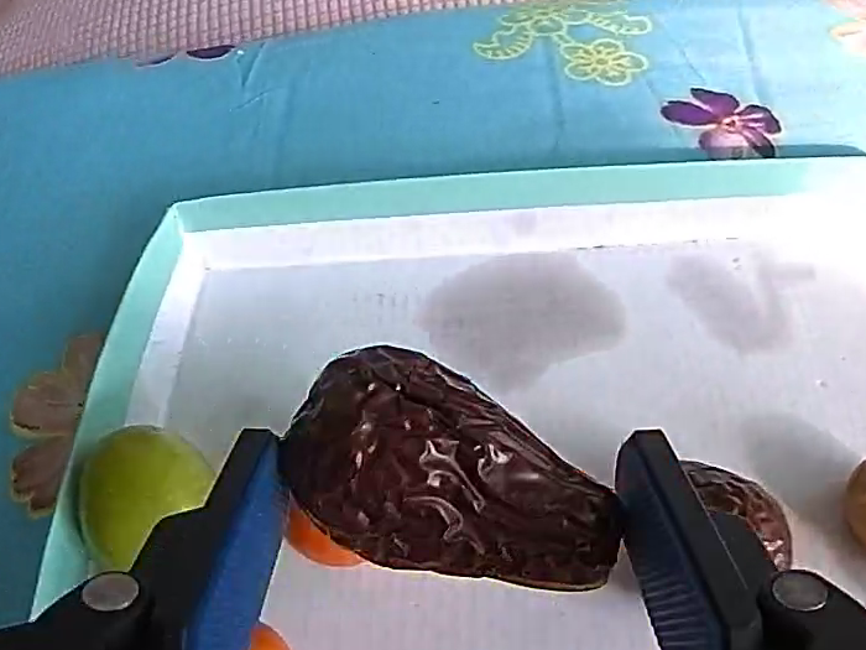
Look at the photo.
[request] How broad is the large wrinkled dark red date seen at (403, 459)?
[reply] The width of the large wrinkled dark red date seen at (403, 459) is 0.028 metres.
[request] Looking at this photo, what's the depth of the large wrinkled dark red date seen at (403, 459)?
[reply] From the lens, the large wrinkled dark red date seen at (403, 459) is about 0.107 metres away.
